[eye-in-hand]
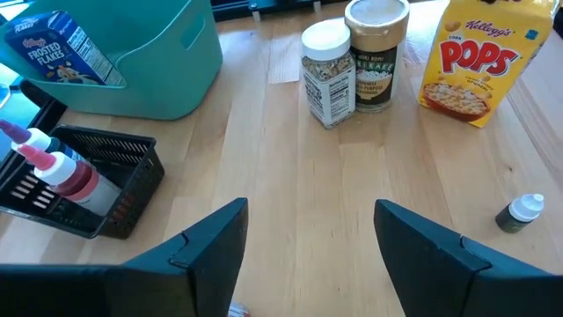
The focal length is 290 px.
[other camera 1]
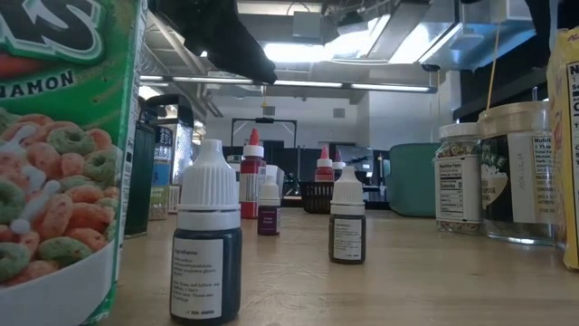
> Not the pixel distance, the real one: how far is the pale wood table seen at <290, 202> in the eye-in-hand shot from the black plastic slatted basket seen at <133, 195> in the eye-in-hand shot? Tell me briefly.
~161 mm
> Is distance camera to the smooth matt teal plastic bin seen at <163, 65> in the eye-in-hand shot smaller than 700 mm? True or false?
True
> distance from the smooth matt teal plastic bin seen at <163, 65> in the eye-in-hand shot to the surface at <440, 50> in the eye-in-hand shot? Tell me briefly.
About 290 mm.
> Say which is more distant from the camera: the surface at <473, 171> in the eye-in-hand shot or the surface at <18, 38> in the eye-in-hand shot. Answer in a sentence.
The surface at <18, 38> in the eye-in-hand shot is further away.
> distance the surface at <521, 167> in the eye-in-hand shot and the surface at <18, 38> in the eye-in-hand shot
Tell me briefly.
Around 582 mm.
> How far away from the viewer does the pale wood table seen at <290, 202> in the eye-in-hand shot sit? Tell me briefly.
293 mm or so.
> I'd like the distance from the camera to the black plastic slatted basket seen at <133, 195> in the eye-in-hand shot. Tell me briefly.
289 mm, roughly.
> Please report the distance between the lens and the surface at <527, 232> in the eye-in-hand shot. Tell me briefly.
Estimated at 237 mm.
